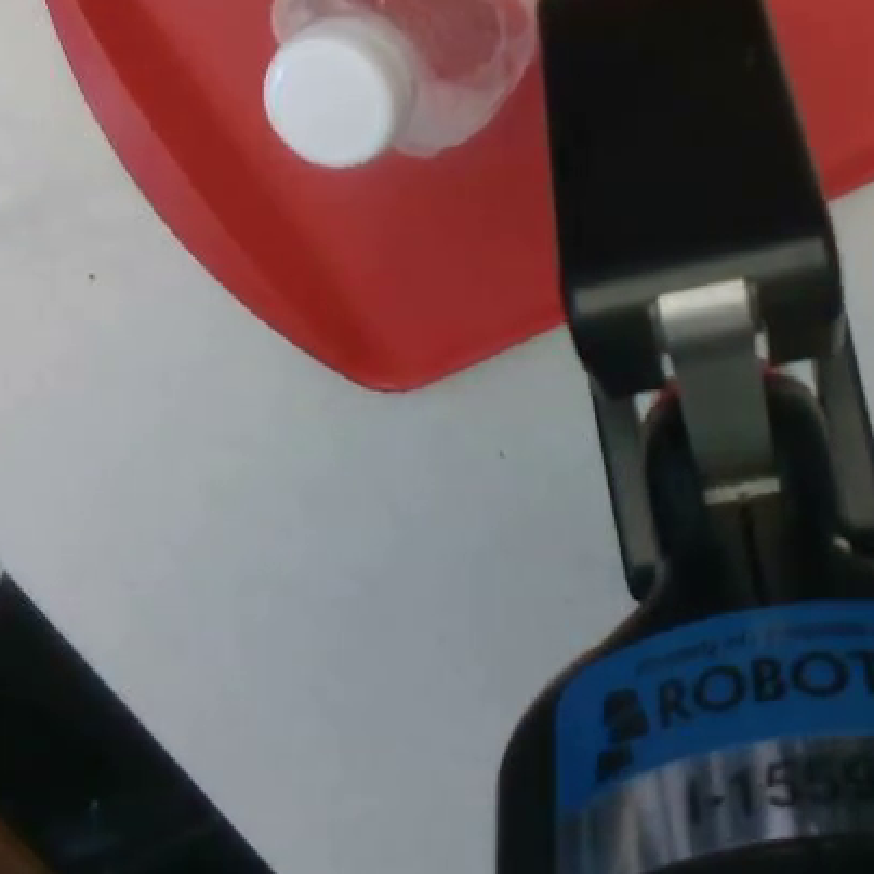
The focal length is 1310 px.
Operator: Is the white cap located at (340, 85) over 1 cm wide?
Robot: Yep.
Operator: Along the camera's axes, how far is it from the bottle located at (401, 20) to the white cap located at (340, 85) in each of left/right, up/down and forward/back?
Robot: Left by 1.1 cm / down by 2.4 cm / back by 3.1 cm.
